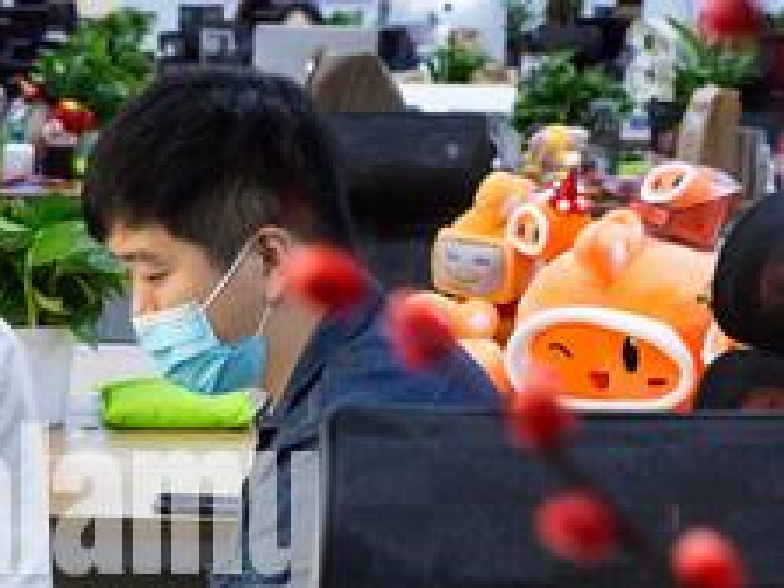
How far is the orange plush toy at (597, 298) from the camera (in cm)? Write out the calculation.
Edges: (514, 321), (713, 321)
Real size ≈ 23.7 cm
Apparent size = 713 - 514 = 199 px
Focal length ≈ 2160 px
Distance from the camera = focal length × real size / apparent size = 2160 × 23.7 / 199 = 257.2 cm
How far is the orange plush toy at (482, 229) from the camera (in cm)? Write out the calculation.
Edges: (495, 170), (494, 306)
Real size ≈ 18.7 cm
Apparent size = √((495 - 494)² + (306 - 170)²) = 136 px
Distance from the camera = focal length × real size / apparent size = 2160 × 18.7 / 136 = 297.0 cm
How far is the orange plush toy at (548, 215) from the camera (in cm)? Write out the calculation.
Edges: (509, 245), (585, 190)
Real size ≈ 13.1 cm
Apparent size = √((585 - 509)² + (245 - 190)²) = 94 px
Distance from the camera = focal length × real size / apparent size = 2160 × 13.1 / 94 = 301.0 cm
